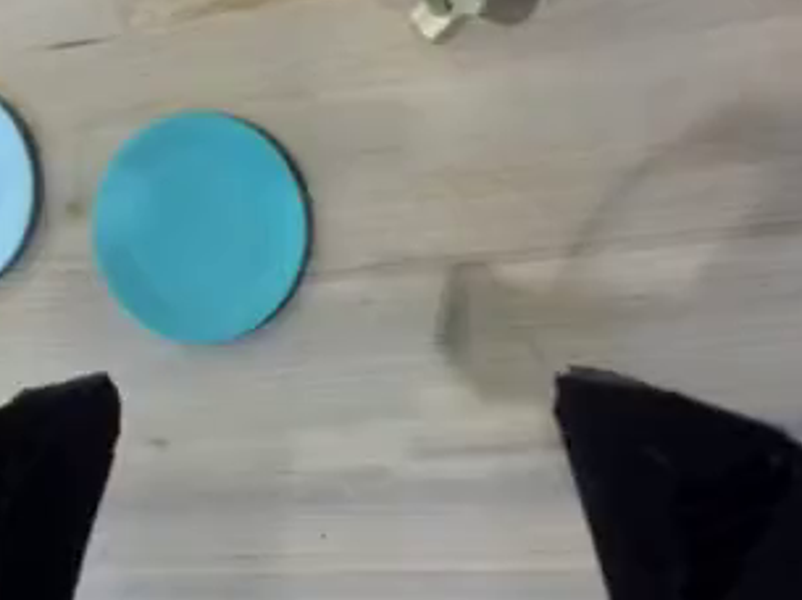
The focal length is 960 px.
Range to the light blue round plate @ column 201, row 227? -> ~19.0 in.
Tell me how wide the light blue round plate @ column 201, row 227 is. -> ~4.5 in.
